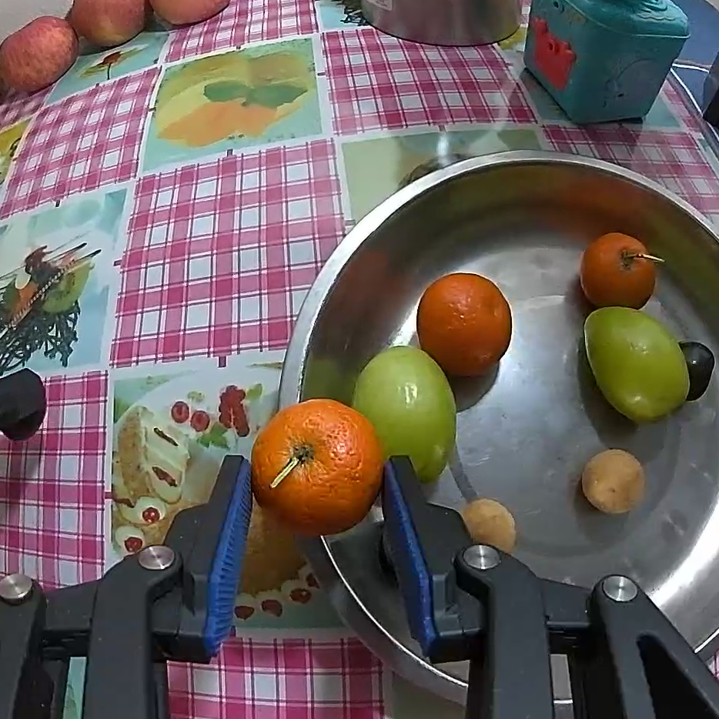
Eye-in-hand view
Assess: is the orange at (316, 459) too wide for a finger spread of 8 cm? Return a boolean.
false
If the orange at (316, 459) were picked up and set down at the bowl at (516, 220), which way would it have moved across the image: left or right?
right
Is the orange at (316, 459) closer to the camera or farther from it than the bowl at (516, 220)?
closer
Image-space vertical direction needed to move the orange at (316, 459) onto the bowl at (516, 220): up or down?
up
